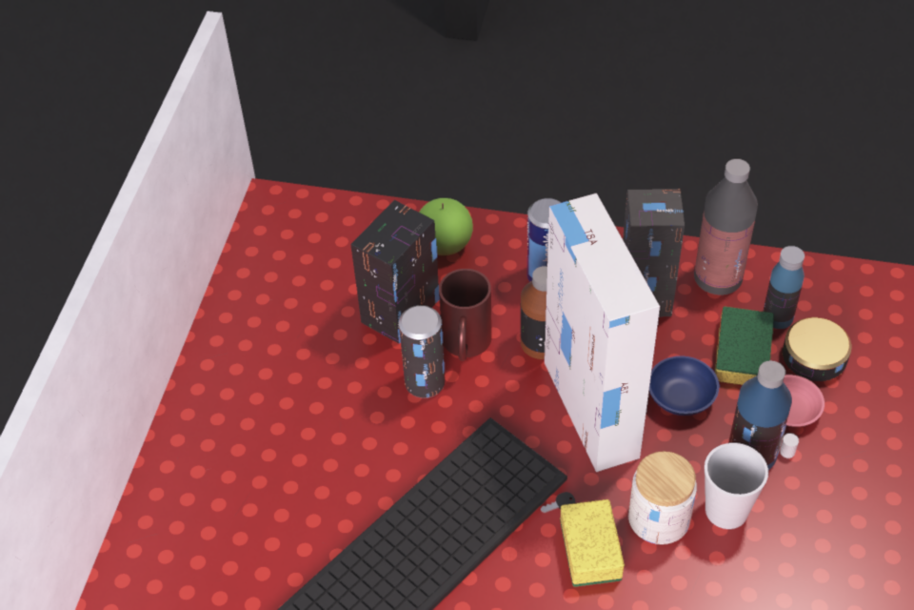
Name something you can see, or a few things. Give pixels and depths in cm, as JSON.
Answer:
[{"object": "keyboard", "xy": [437, 528], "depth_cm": 169.9}, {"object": "sponge", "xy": [591, 543], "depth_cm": 165.3}]

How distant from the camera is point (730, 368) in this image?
5.950 ft

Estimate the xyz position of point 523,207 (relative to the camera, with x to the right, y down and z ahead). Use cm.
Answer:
(13.9, -20.6, 296.4)

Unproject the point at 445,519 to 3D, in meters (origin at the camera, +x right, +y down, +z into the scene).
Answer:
(-0.014, 0.260, 1.703)

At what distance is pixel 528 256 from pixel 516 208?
1.059 m

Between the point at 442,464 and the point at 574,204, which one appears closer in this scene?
the point at 574,204

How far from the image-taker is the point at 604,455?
1.733 meters

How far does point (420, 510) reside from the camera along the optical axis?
1.715 m

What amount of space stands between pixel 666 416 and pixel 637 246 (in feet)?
0.729

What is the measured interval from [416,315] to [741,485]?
1.472ft

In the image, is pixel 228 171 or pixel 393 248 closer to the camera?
pixel 393 248

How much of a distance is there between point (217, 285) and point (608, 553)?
684mm

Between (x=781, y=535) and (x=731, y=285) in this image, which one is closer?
(x=781, y=535)

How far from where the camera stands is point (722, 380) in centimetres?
183.5

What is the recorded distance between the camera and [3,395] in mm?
2699

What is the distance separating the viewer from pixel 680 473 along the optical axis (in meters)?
1.636

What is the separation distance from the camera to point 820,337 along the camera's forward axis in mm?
1835

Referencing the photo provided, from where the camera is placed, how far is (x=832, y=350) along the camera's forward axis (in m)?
1.822
